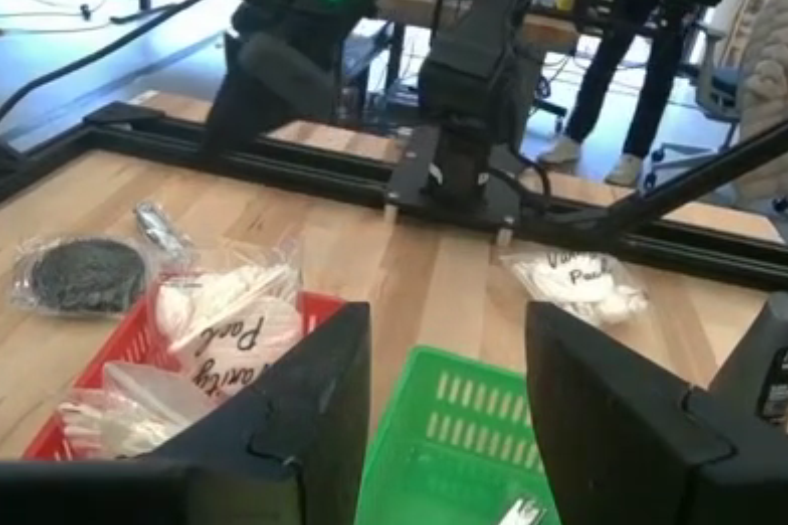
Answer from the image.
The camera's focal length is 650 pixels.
**After the wrist spins the camera 360 degrees about its viewing axis, where does the black round disc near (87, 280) appear, right or left?
a) right b) left**
b

**Pushed sideways the short way to the frame's border, which border does the black round disc hit, left or right?
a) right b) left**
b

